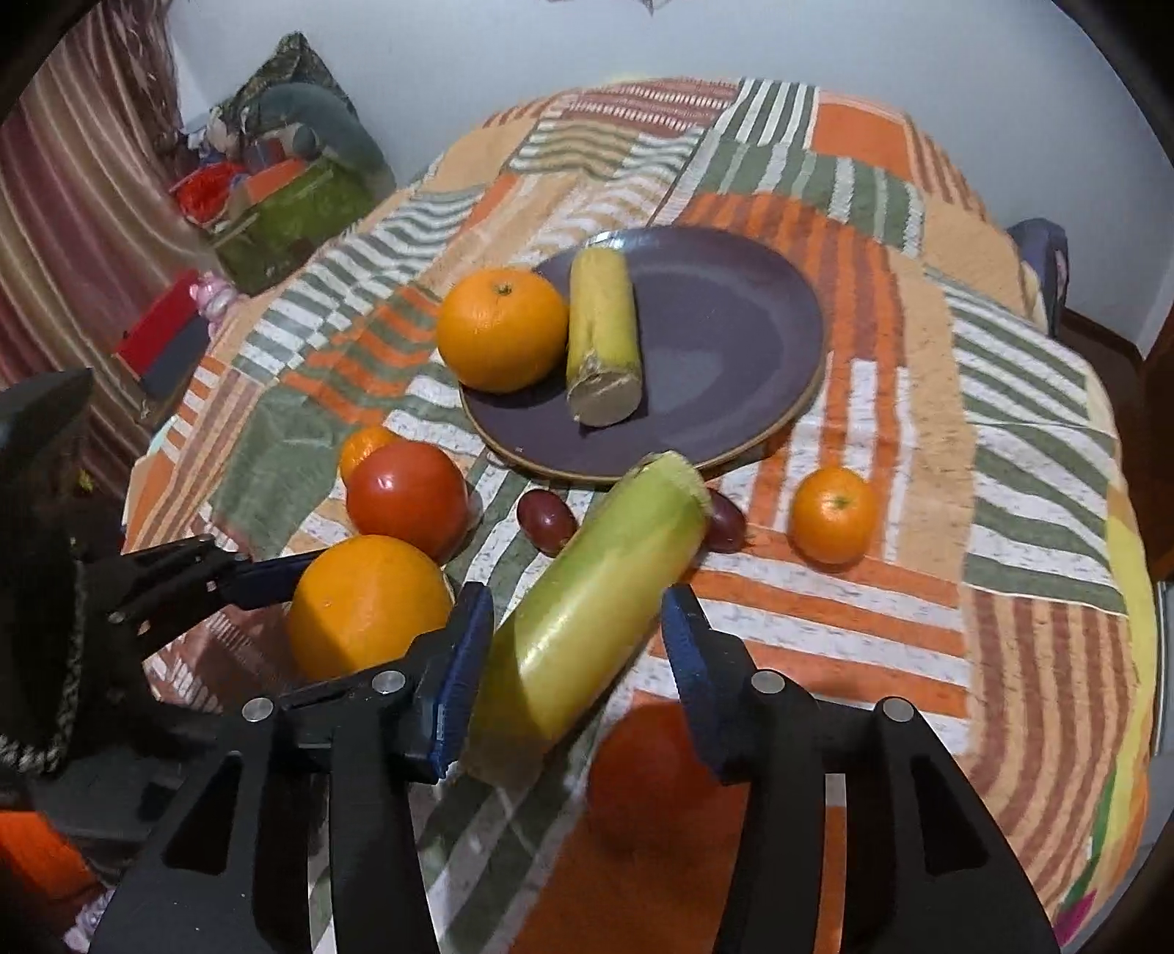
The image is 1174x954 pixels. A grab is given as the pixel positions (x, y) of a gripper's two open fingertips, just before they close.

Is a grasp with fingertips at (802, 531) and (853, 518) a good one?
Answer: No

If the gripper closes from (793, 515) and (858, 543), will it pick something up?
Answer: No

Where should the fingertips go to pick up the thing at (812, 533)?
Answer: [[770, 480], [885, 567]]

